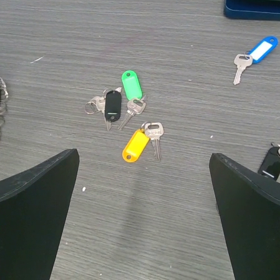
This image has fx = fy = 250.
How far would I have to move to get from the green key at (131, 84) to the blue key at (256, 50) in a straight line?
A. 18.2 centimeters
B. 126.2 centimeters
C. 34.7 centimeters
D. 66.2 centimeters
A.

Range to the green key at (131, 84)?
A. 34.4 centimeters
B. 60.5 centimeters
A.

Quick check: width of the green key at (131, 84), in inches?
0.9 inches.

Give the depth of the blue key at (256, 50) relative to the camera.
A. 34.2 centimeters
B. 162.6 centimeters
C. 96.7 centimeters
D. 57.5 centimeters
A.

